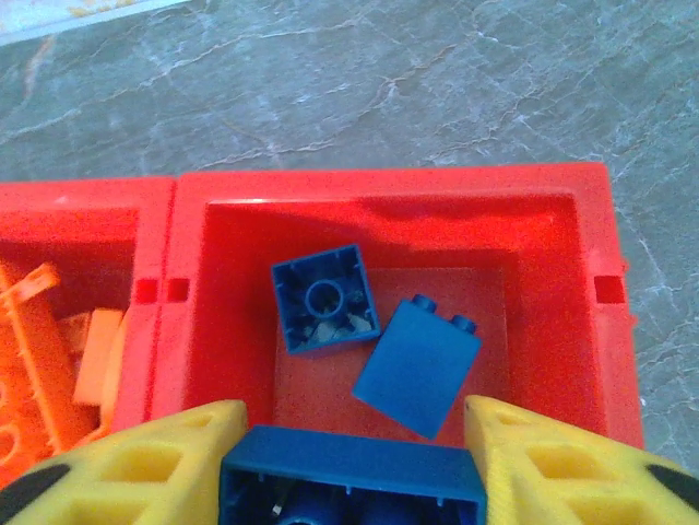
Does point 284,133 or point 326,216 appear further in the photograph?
point 284,133

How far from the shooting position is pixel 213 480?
7.1 centimetres

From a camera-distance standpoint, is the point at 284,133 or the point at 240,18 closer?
the point at 284,133

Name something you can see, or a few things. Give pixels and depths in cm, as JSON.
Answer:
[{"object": "long blue brick", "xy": [352, 475], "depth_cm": 7.2}]

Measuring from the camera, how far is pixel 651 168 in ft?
0.630

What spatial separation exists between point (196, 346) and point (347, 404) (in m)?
0.083

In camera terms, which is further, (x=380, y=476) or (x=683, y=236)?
(x=683, y=236)

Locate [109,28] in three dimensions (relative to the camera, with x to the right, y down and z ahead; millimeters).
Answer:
(-142, -133, 246)

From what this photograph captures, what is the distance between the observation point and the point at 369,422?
17.3 cm

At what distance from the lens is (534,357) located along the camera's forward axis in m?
0.146

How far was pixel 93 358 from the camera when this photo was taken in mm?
144

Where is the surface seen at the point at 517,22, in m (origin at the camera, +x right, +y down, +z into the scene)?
(0.084, -0.122, 0.219)

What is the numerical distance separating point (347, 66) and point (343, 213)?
130 mm

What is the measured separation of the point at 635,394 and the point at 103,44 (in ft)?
0.978

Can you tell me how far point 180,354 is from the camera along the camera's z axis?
11.0 cm

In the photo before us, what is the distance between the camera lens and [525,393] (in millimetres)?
154

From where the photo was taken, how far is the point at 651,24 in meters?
0.211

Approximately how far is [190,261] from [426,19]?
187 millimetres
